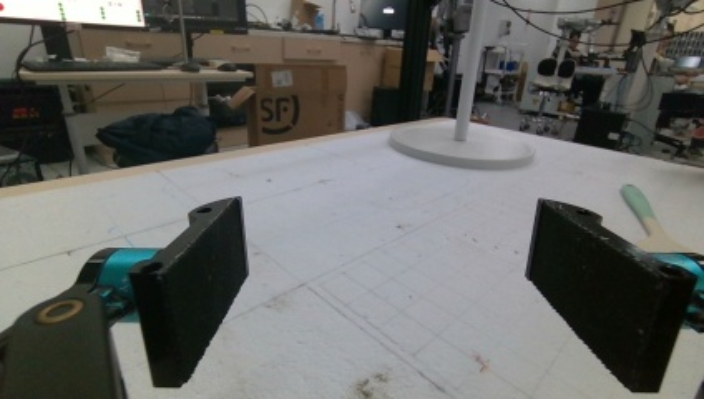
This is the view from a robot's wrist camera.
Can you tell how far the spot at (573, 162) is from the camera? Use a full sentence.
Looking through the camera, the spot at (573, 162) is about 503 millimeters away.

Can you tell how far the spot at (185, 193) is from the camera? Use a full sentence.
Looking through the camera, the spot at (185, 193) is about 332 millimeters away.

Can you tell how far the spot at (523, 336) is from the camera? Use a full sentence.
Looking through the camera, the spot at (523, 336) is about 187 millimeters away.

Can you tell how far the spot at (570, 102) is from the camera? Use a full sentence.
Looking through the camera, the spot at (570, 102) is about 4475 millimeters away.

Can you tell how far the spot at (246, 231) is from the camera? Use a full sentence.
Looking through the camera, the spot at (246, 231) is about 273 millimeters away.

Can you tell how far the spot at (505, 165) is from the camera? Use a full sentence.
Looking through the camera, the spot at (505, 165) is about 452 millimeters away.

